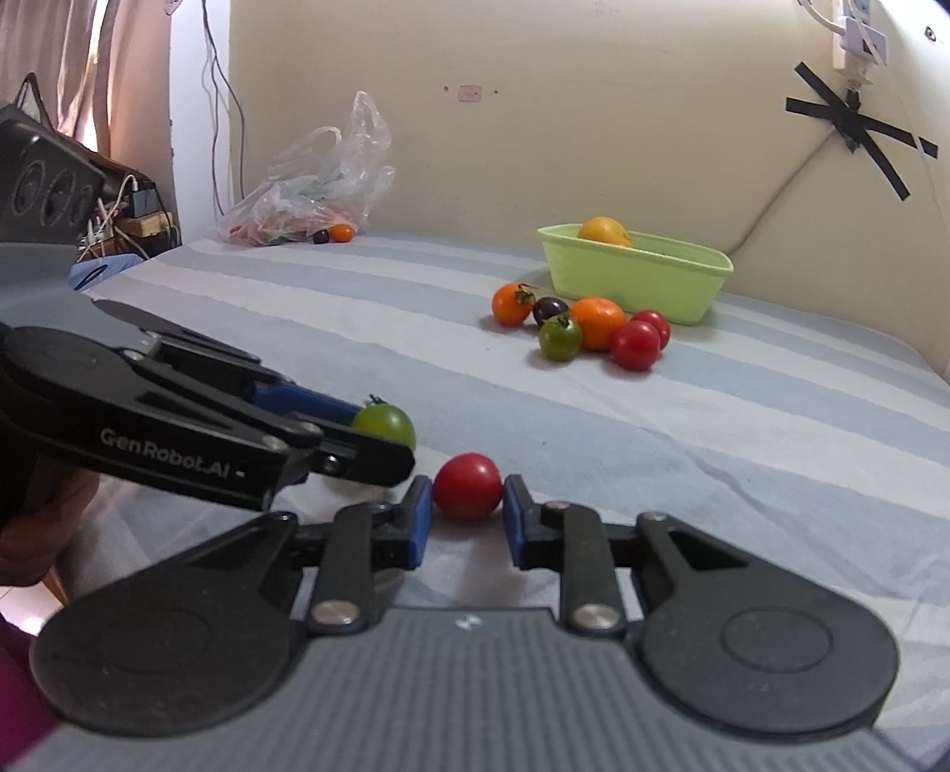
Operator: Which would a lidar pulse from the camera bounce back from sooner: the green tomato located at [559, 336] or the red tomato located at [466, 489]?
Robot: The red tomato.
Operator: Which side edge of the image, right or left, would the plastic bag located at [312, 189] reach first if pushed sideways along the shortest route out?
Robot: Left.
